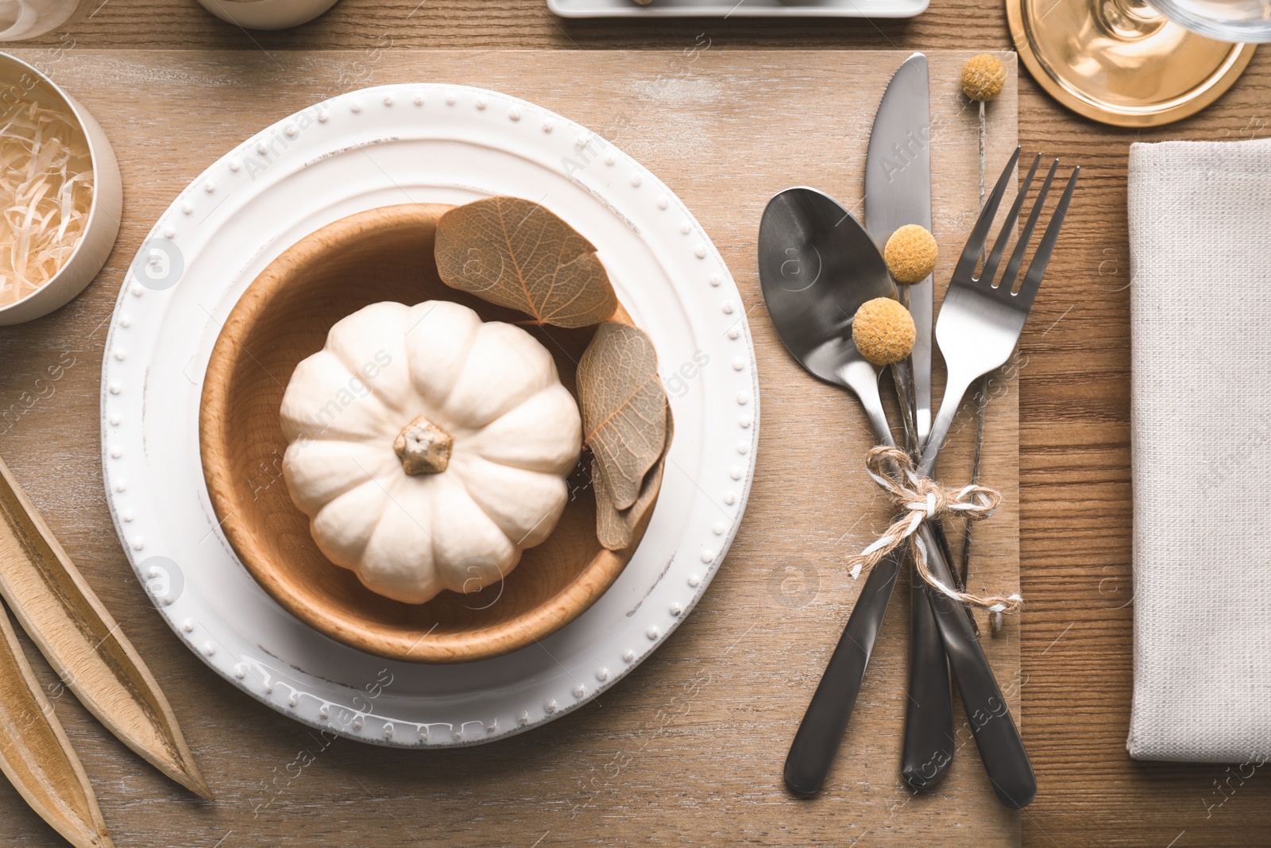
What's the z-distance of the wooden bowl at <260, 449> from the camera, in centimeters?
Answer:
32.8cm
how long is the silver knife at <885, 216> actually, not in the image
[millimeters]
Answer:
236mm
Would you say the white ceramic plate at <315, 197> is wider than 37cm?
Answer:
no
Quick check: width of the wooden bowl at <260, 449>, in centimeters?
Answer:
13.3cm
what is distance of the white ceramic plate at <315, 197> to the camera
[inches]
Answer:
13.1in
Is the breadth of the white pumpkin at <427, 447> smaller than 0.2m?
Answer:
yes
